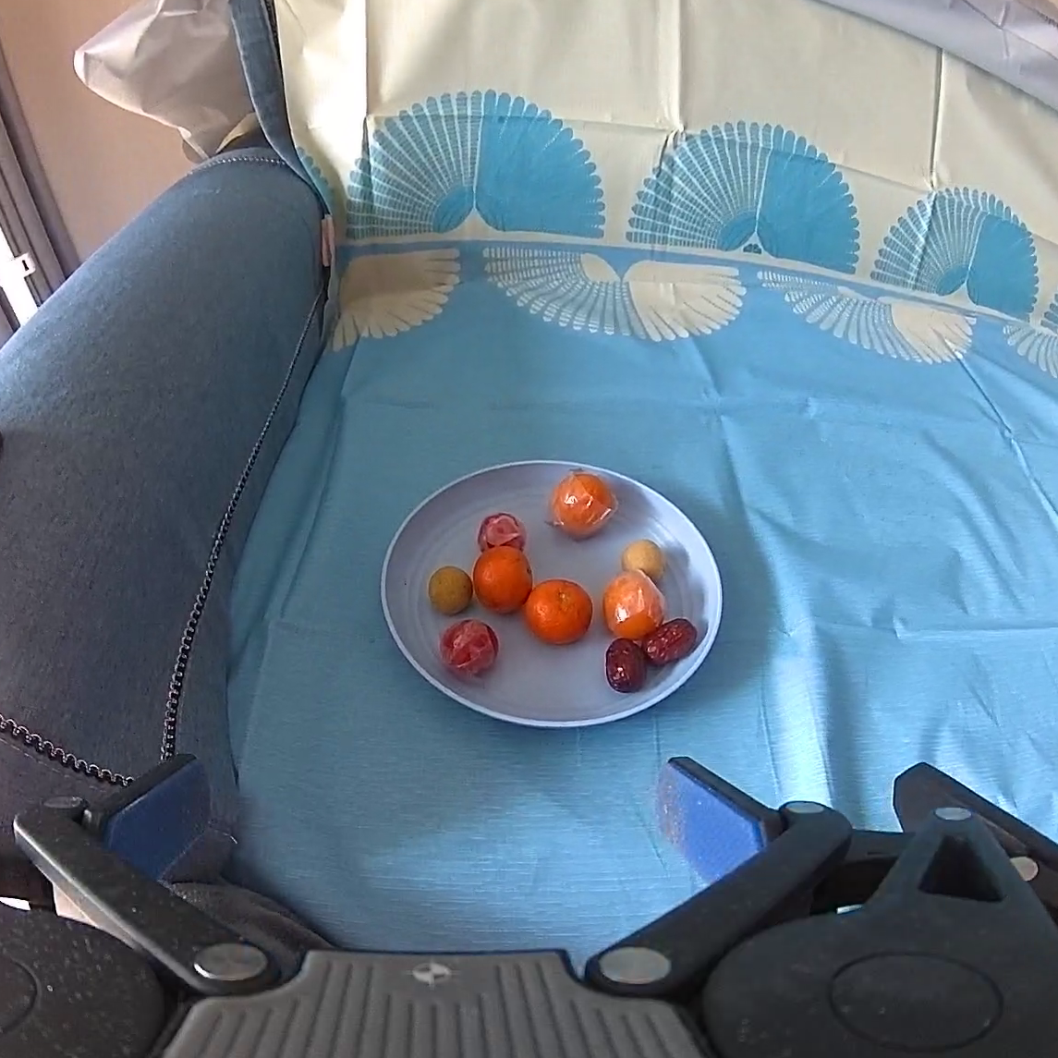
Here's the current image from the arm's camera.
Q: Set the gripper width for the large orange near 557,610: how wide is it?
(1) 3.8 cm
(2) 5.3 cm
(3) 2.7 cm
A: 1
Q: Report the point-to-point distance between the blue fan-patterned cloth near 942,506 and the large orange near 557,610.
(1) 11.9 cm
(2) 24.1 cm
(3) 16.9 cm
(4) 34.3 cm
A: 4
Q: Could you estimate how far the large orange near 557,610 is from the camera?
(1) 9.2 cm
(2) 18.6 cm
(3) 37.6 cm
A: 3
